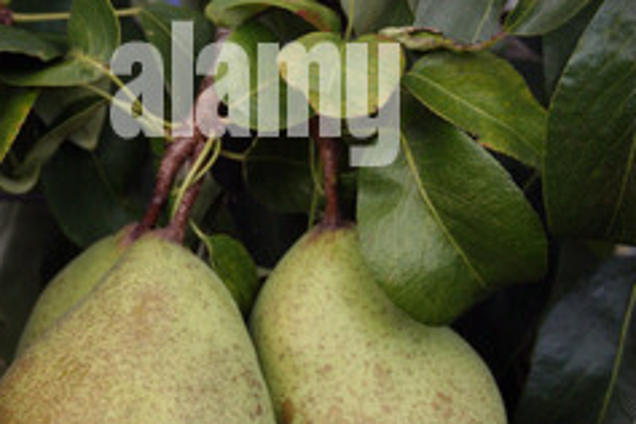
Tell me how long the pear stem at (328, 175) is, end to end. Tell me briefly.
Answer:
In real life, the pear stem at (328, 175) is about 2.6 centimeters long.
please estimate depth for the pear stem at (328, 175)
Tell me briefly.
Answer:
The z-distance from the camera to the pear stem at (328, 175) is 52.7 centimeters.
